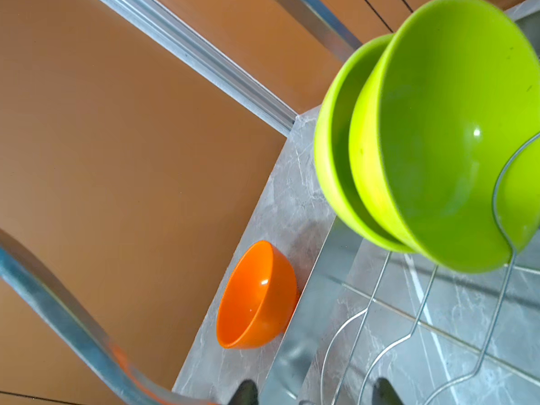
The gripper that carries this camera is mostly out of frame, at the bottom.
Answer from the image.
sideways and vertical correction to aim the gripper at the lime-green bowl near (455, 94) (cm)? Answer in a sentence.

Aiming the tool tip at the lime-green bowl near (455, 94) without moving forward requires 7.6 centimeters right and 7.0 centimeters up.

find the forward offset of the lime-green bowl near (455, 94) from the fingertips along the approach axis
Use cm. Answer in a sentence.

Moving straight along its axis, the tool tip reaches the level of the lime-green bowl near (455, 94) after 11.8 centimeters.

